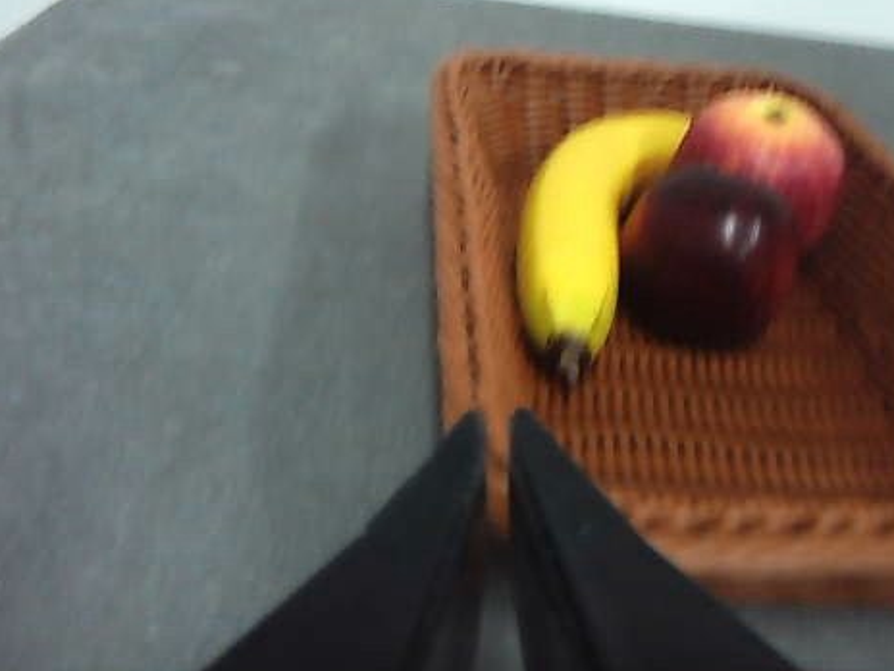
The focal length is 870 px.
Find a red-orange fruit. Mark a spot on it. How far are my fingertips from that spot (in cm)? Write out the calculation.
Where the fingertips would meet: at (505, 436), depth ~ 12.3 cm
Red-orange fruit: at (763, 149), depth ~ 35.1 cm
Ahead = object depth - fingertip depth = 35.1 - 12.3 = 22.8 cm
Right of the fingertips ~ 10.5 cm
Down from the fingertips ~ -6.1 cm
Distance = sqrt(ahead**2 + right**2 + down**2) = sqrt(22.8**2 + 10.5**2 + (-6.1)**2) = 25.8 cm
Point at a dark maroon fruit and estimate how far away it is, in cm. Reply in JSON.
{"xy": [713, 255], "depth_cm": 31.0}
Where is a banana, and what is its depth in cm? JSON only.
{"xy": [578, 236], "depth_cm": 32.3}
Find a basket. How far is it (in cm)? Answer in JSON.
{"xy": [869, 536], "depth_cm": 20.2}
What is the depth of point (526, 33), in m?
0.677
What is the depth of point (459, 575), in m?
0.093
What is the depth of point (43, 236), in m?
0.370
